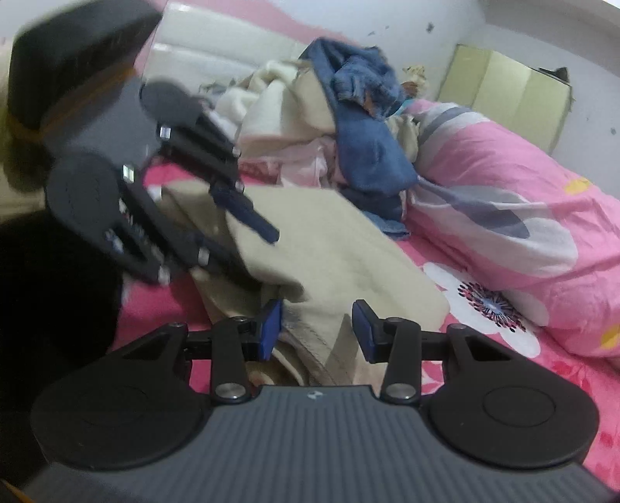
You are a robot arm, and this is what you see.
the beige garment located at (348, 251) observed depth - 25.3 centimetres.
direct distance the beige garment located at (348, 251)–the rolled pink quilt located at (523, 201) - 35.4 centimetres.
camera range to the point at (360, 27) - 140.3 centimetres.
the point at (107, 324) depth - 16.9 centimetres.
